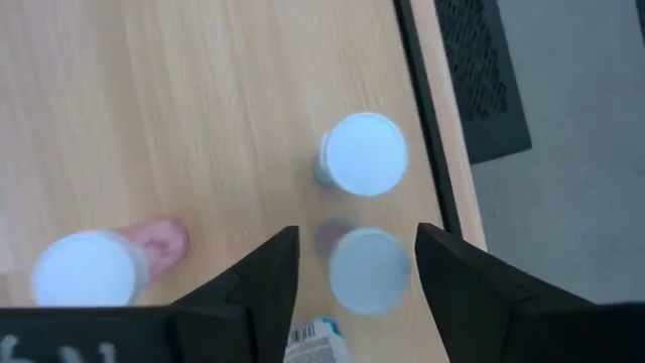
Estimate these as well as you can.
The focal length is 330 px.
the white-capped bottle distance to camera: 3.9 inches
the white-capped bottle width (real): 1.0 inches
